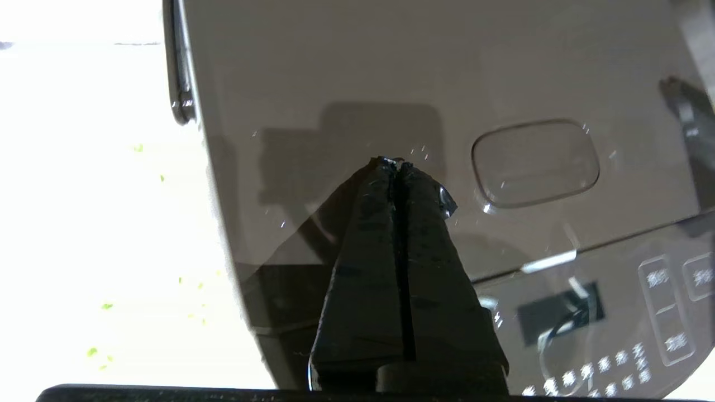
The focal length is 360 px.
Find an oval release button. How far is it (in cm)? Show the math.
Location: (535, 163)
Edge pixels: (526, 122), (544, 202)
Apparent size = sqrt((544 - 526)**2 + (202 - 122)**2) = 82 px
Physical size ~ 3.9 cm
Depth = focal length * physical size / apparent size = 360 * 3.9 / 82 = 17.1 cm
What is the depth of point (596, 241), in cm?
17.1
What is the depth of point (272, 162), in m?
0.143
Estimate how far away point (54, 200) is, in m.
0.303
